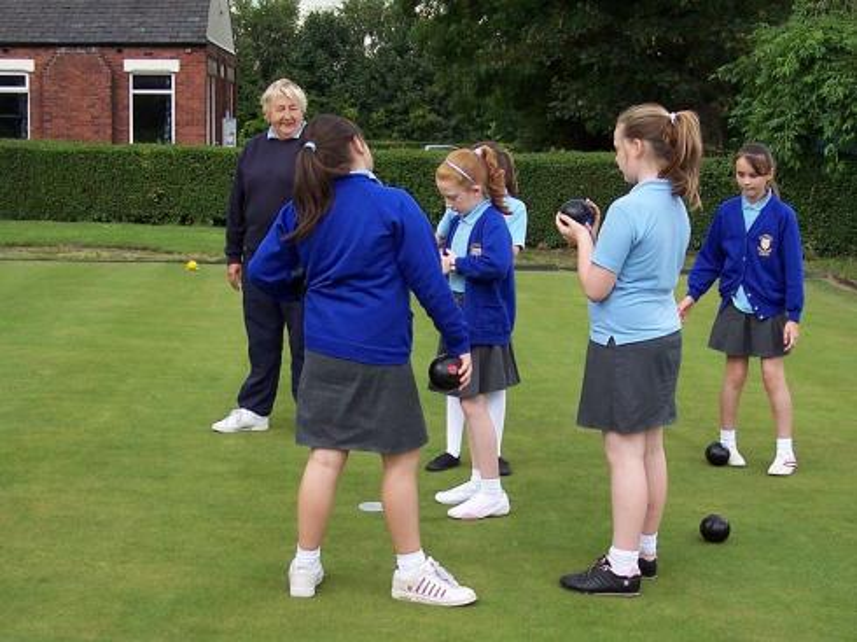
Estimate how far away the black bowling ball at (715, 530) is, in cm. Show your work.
Opposite edges: (698, 528), (731, 528)
Real size ≈ 13.8 cm
Size in pixels = 731 - 698 = 33 px
Focal length ≈ 1230 px
Depth = focal length · real size / size in pixels = 1230 · 13.8 / 33 = 514.4 cm
